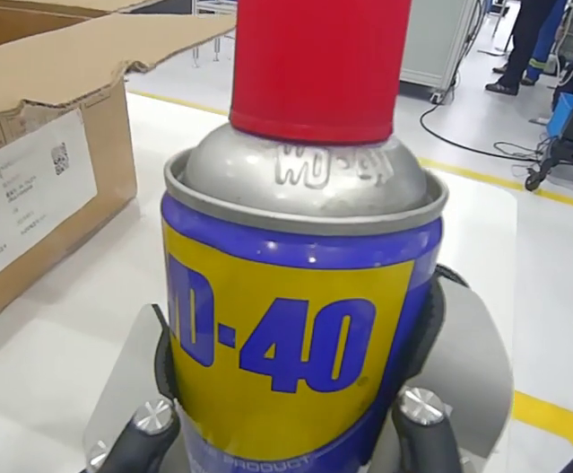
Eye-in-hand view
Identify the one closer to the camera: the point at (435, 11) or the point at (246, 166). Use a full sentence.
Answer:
Measured from the camera, the closer of the point at (435, 11) and the point at (246, 166) is the point at (246, 166).
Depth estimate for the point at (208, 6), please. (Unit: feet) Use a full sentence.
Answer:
The range from the camera to the point at (208, 6) is 12.2 ft.
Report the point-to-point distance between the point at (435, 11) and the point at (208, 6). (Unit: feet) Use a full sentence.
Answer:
Taking depth into account, the point at (435, 11) and the point at (208, 6) are 5.8 ft apart.
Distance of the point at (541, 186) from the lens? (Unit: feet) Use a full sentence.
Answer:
The distance from the camera to the point at (541, 186) is 7.5 ft.
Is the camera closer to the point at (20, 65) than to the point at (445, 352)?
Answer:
no
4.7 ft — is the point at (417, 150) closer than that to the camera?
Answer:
no
